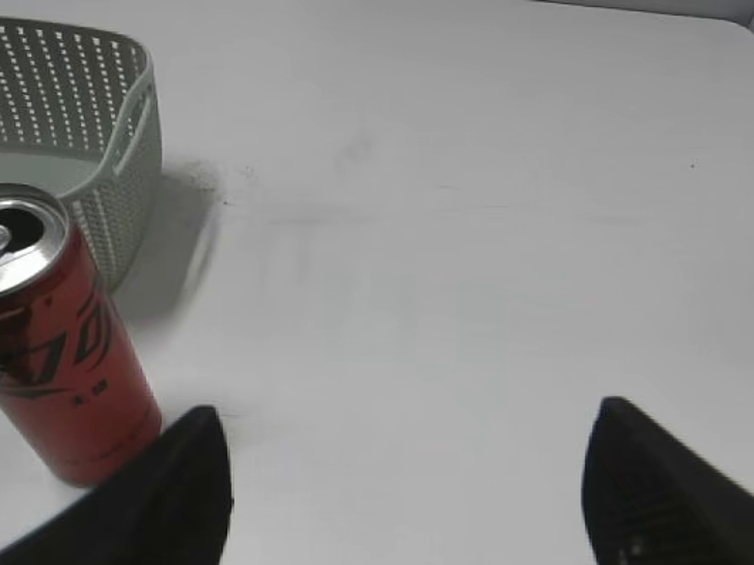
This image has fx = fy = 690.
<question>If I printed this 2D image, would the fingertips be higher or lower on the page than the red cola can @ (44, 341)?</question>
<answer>lower</answer>
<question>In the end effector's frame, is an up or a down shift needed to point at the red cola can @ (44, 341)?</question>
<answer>down</answer>
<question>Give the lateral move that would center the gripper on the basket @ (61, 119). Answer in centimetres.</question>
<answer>21.9 cm to the left</answer>
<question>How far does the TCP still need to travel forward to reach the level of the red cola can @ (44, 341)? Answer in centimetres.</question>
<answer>about 11.2 cm</answer>
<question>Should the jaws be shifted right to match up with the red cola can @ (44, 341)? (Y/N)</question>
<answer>N</answer>
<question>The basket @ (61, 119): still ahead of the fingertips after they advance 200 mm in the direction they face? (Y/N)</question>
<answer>Y</answer>
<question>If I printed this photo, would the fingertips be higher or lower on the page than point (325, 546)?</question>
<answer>higher</answer>
